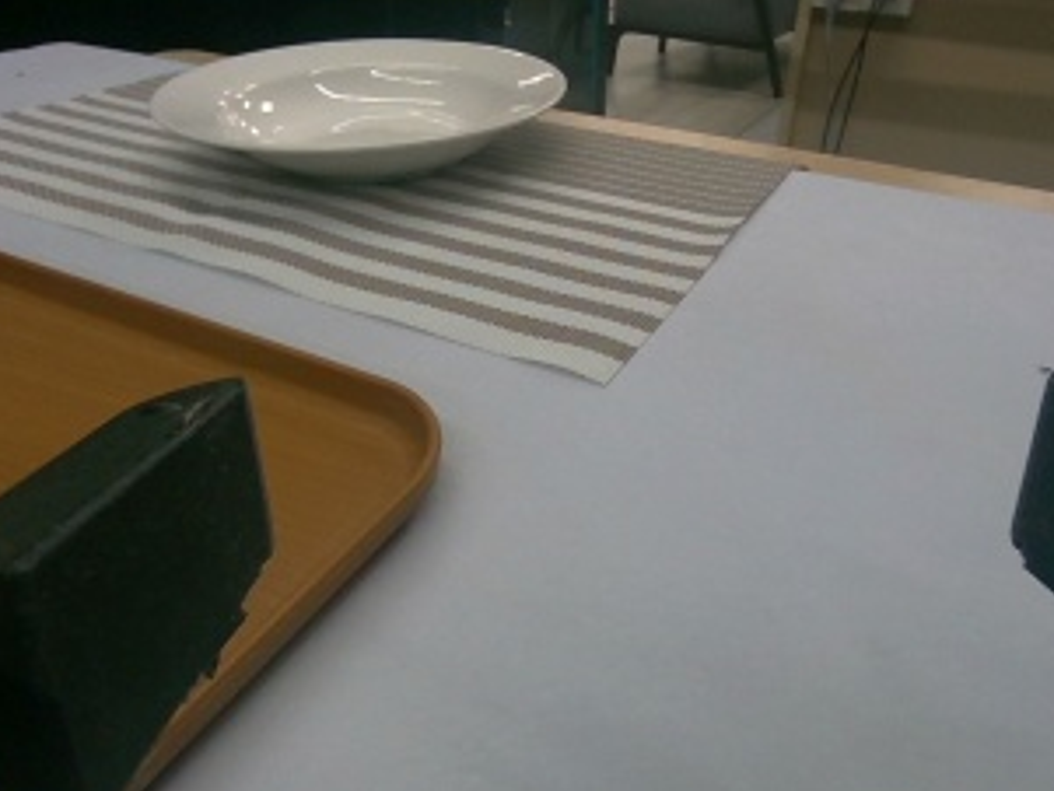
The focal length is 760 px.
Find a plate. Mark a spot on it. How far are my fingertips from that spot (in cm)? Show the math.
Where the fingertips would meet: at (647, 460), depth ≈ 11.2 cm
Plate: at (358, 103), depth ≈ 45.8 cm
Ahead = object depth - fingertip depth = 45.8 - 11.2 = 34.6 cm
Right of the fingertips ≈ -14.7 cm
Down from the fingertips ≈ -19.5 cm
Straight-line distance = √(ahead² + right² + down²) = √(34.6² + (-14.7)² + (-19.5)²) = 42.3 cm
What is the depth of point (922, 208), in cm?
37.5
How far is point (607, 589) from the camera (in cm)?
17.9
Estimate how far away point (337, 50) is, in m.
0.471
